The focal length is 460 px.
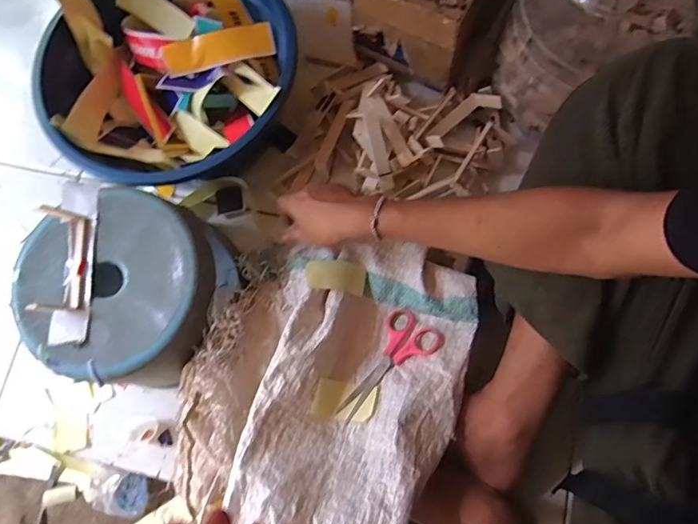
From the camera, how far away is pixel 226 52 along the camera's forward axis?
657 mm

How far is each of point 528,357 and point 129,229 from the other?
0.482 m

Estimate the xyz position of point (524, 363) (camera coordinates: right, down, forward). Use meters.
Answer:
(0.197, 0.114, 0.520)

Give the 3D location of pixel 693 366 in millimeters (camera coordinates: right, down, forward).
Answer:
(296, 89, 397)

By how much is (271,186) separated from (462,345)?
0.358m

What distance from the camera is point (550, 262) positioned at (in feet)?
1.397

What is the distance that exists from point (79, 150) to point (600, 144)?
1.987 feet

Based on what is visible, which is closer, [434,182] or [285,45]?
[285,45]

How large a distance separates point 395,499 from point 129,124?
0.635m

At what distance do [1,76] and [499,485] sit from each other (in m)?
1.025

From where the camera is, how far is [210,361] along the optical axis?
0.533m

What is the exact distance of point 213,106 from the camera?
67.4 cm

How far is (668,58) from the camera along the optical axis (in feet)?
1.339

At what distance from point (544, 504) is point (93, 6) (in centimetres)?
91.7

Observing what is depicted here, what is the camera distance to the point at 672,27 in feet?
1.945

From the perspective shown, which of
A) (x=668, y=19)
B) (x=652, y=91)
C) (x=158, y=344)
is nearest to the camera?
(x=652, y=91)

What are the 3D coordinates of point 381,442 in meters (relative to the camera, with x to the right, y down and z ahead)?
(0.037, 0.201, 0.517)

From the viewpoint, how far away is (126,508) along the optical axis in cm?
70.1

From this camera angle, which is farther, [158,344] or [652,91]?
[158,344]

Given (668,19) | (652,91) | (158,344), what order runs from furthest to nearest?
1. (668,19)
2. (158,344)
3. (652,91)

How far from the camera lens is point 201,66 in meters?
0.658

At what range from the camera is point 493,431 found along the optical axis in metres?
0.536

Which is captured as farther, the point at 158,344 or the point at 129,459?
the point at 129,459
